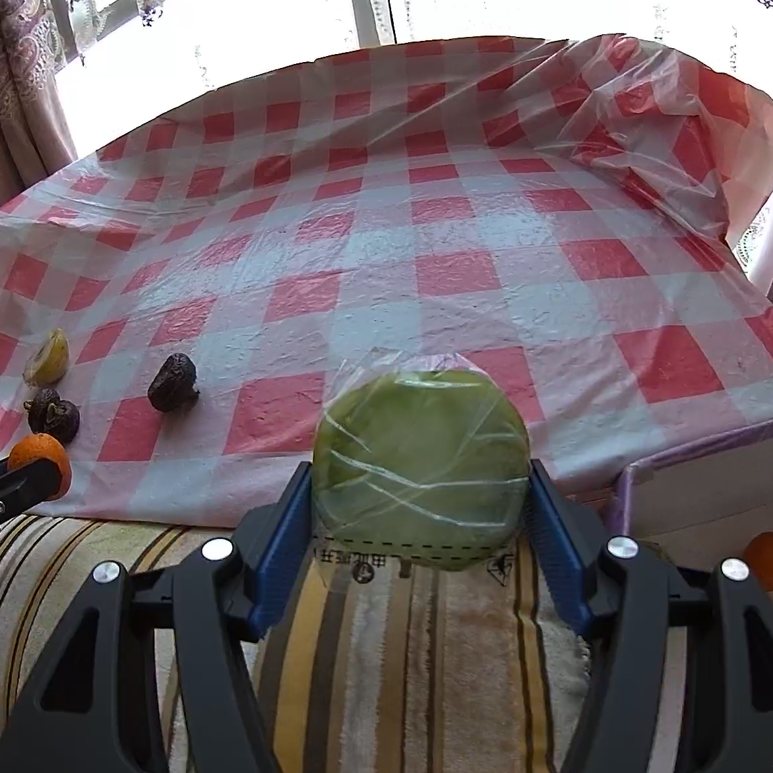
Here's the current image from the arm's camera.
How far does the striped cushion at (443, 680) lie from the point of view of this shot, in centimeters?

Approximately 11.3 centimeters.

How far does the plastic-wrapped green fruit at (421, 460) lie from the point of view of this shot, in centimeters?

Approximately 10.3 centimeters.

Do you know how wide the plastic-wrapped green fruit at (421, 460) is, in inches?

Probably around 2.3 inches.

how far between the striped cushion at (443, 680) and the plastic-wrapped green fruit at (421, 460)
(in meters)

Looks like 0.088 meters.

